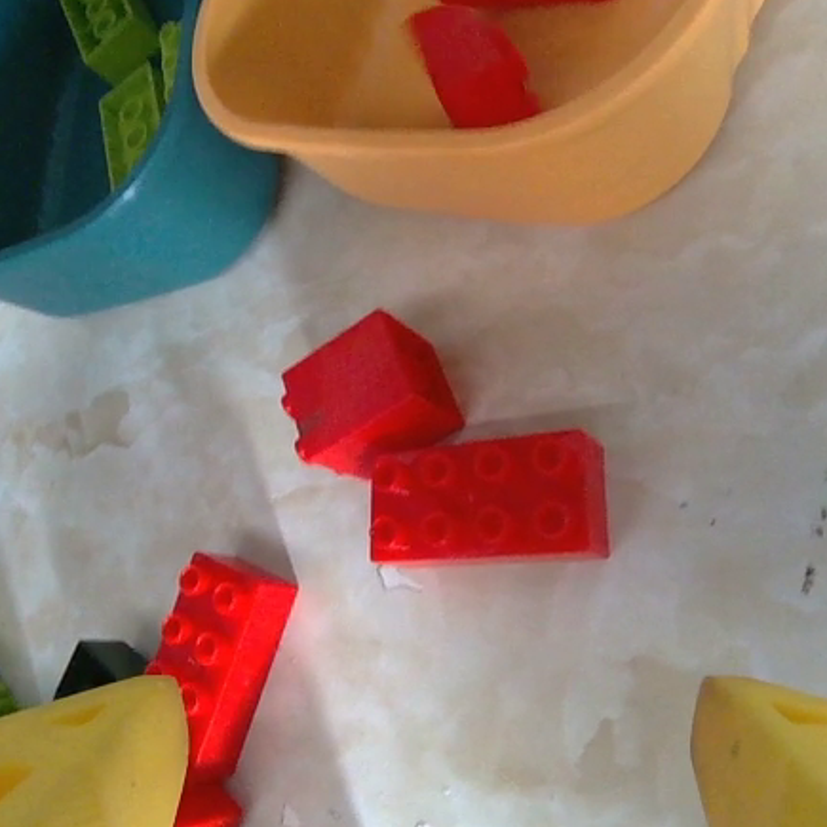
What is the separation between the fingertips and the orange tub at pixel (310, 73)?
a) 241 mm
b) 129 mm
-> a
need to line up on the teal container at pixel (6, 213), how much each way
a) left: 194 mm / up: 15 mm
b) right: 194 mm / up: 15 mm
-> a
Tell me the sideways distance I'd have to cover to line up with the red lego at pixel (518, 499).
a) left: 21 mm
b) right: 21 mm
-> b
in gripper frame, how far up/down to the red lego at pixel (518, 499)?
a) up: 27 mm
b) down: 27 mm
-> b
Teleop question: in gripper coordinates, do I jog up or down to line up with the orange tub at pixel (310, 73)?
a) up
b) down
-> a
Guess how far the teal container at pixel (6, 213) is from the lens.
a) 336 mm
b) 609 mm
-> a
